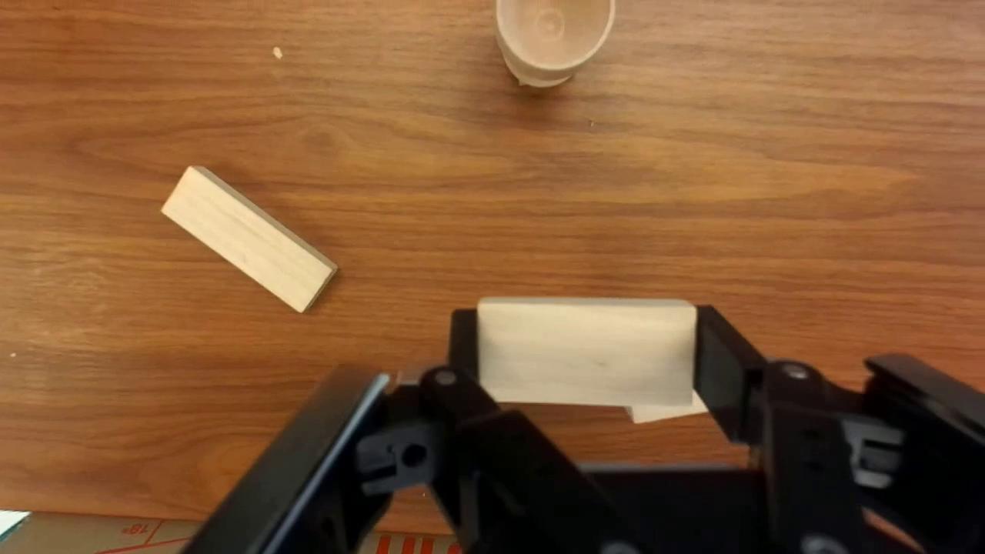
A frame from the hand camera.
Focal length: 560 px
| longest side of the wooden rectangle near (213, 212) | 9.2 cm |
